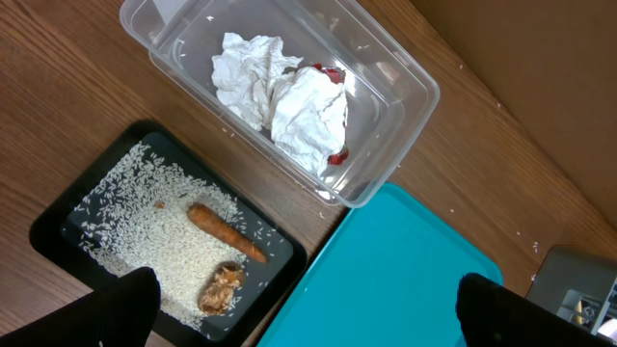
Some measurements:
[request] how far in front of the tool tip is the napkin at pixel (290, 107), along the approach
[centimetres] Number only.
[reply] 30.6
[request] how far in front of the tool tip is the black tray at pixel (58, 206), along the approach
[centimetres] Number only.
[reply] 23.7
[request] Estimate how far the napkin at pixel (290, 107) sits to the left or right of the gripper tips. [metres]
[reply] left by 0.024
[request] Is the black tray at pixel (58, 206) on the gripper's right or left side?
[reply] left
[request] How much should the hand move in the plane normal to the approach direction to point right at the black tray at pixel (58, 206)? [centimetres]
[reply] left by 29.4 and down by 12.1
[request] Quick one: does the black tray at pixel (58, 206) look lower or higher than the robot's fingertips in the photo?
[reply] higher
